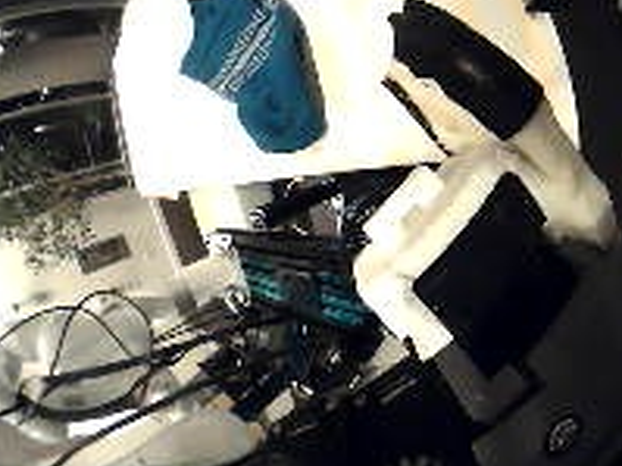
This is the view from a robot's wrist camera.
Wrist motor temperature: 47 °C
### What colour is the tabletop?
White

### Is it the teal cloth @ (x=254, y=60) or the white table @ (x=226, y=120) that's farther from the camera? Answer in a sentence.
As for the teal cloth @ (x=254, y=60) and the white table @ (x=226, y=120), the farther away is the white table.

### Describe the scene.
A bright white tabletop holds a teal-blue cloth item with pale lettering, and pale, angular gripper parts with black pieces reach in from the right. Below the table is a dark clutter of equipment and cables. The left side shows more loose cables and a washed-out background with some greenery.

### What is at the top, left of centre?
A blue cloth item with lettering

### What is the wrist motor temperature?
The wrist motor temperature is 47 °C.

